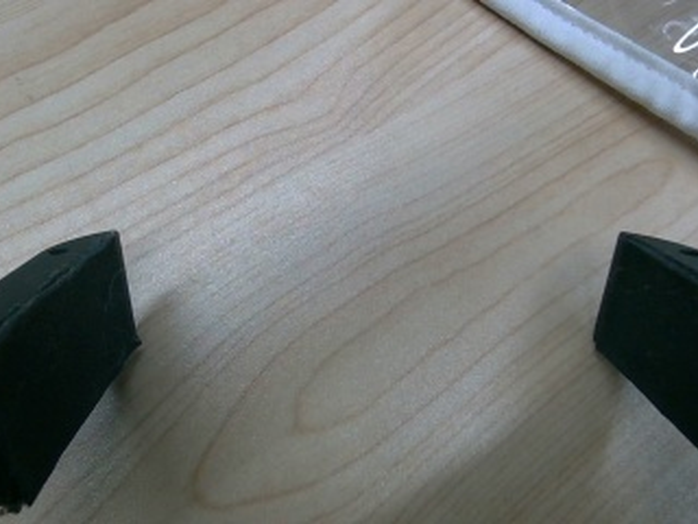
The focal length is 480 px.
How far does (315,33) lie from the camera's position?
4.94 inches

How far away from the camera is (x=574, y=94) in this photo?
0.398ft

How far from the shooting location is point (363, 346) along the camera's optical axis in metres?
0.094

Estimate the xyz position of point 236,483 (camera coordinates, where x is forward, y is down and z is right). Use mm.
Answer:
(84, 40, -20)

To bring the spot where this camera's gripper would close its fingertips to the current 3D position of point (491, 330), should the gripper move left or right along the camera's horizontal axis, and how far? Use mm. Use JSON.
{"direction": "right", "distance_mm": 28}

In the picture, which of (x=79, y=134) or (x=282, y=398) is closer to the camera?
(x=282, y=398)

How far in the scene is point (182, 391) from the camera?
0.292 feet

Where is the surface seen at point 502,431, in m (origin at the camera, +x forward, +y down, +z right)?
(0.089, 0.032, 0.029)

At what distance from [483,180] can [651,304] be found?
0.161 ft

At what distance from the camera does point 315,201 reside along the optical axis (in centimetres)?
10.6

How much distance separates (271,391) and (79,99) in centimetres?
8.6

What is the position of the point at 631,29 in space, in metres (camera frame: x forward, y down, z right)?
(0.130, -0.063, 0.076)

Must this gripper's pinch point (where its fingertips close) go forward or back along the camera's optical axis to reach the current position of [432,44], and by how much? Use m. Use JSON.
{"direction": "forward", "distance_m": 0.018}

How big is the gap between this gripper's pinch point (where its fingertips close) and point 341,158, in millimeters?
20

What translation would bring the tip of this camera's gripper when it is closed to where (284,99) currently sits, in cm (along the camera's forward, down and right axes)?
(0.9, -3.6, -1.7)

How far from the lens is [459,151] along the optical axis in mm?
113

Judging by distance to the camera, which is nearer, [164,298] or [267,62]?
[164,298]

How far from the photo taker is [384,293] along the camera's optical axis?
9.9cm

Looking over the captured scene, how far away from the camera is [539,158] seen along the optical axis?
0.113m

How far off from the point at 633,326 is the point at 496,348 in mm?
27

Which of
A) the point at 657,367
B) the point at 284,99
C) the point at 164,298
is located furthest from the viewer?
the point at 284,99

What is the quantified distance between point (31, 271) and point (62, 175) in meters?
0.047

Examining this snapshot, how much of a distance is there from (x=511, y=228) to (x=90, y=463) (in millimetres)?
96

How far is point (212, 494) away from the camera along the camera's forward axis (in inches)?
3.25

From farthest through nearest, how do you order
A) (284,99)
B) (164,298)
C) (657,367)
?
(284,99) → (164,298) → (657,367)

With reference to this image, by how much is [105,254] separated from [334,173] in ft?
0.174

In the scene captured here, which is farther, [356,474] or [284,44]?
[284,44]
